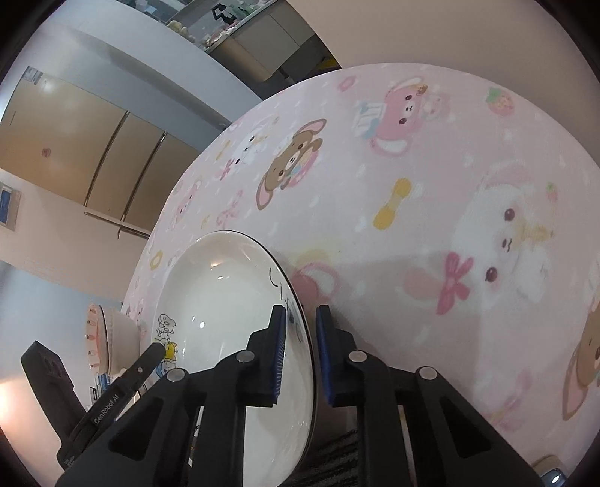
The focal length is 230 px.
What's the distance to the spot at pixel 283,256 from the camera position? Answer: ~16.1cm
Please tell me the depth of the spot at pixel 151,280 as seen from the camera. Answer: ~33.1cm
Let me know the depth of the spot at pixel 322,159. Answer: ~17.0cm
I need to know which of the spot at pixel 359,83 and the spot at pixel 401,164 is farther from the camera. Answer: The spot at pixel 359,83
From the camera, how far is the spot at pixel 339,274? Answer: ~13.1cm
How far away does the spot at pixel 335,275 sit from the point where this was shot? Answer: ~13.2cm
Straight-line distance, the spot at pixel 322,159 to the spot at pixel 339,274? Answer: ~9.4cm
